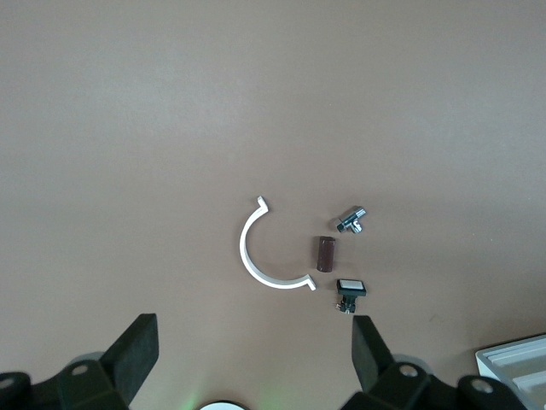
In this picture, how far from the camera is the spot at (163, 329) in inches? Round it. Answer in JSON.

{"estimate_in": 26}

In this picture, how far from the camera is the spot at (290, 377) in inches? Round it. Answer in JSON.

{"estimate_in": 27}

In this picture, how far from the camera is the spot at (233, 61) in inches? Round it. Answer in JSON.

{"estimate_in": 22}

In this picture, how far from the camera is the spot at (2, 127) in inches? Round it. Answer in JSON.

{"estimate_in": 24}

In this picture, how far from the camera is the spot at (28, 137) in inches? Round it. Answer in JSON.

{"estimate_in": 24}

